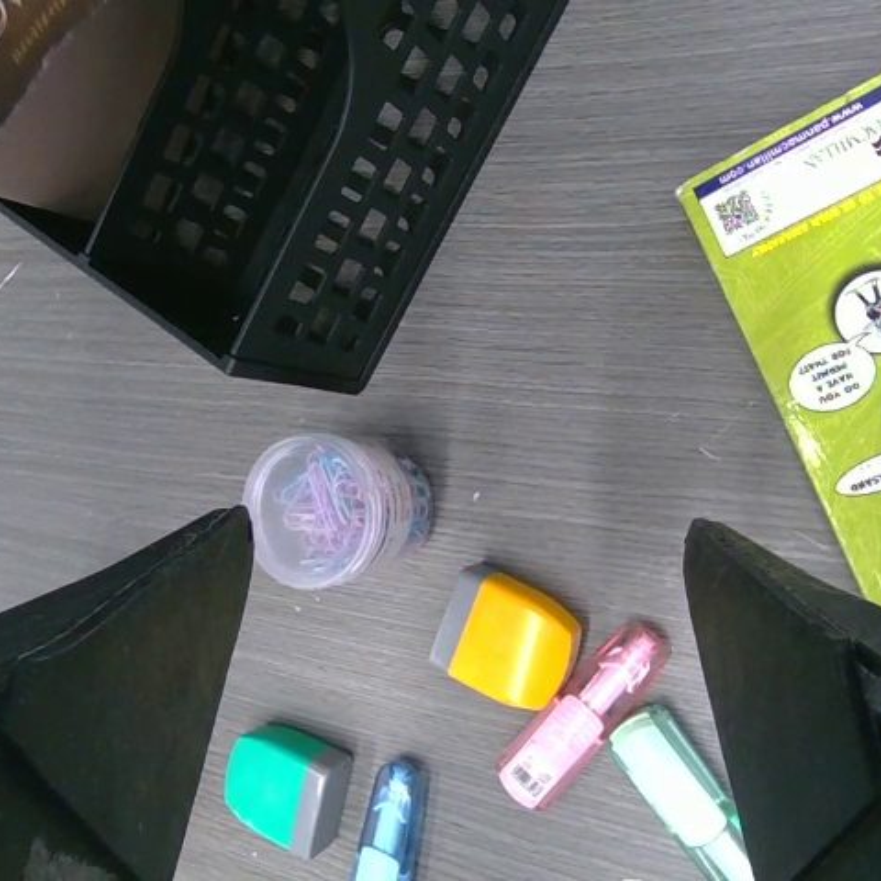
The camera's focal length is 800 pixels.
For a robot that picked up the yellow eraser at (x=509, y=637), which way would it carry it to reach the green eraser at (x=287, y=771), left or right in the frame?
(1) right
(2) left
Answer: (2) left
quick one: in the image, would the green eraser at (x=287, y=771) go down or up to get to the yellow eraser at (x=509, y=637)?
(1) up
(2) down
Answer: (1) up
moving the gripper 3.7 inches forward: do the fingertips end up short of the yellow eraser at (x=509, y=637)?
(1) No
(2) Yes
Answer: (1) No
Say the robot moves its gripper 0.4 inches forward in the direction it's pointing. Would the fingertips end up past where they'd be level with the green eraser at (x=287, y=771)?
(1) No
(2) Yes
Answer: (1) No
